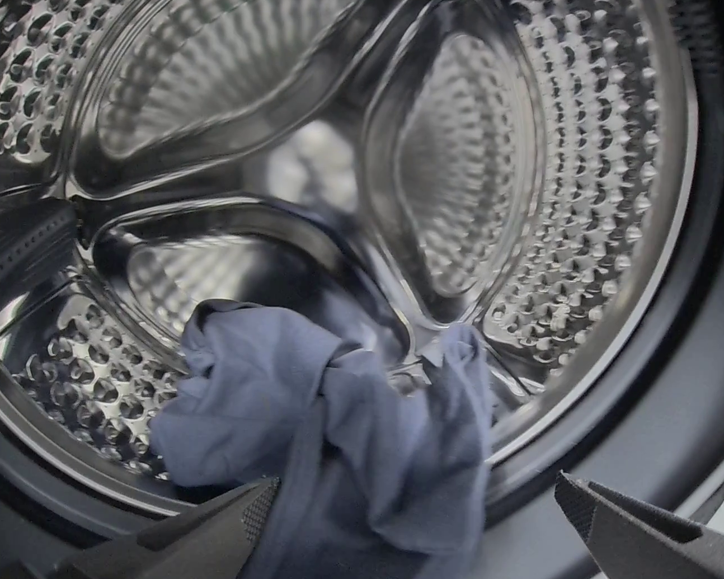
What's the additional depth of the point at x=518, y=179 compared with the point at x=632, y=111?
about 161 millimeters

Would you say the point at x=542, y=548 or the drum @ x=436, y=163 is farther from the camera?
the drum @ x=436, y=163

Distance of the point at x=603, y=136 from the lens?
about 192 millimeters

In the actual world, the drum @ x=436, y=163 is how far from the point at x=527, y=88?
about 142 millimeters

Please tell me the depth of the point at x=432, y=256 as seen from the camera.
about 321 millimeters

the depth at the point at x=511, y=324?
about 296 millimeters

